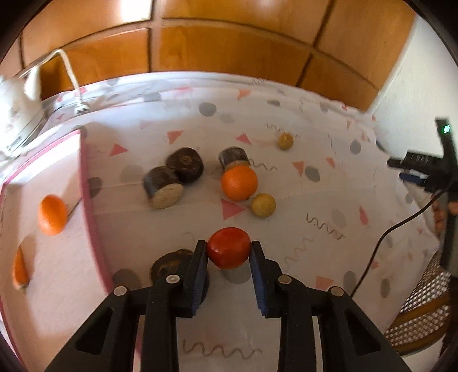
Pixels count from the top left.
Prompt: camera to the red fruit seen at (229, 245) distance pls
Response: 10.8 cm.

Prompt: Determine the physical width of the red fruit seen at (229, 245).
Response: 2.9 cm.

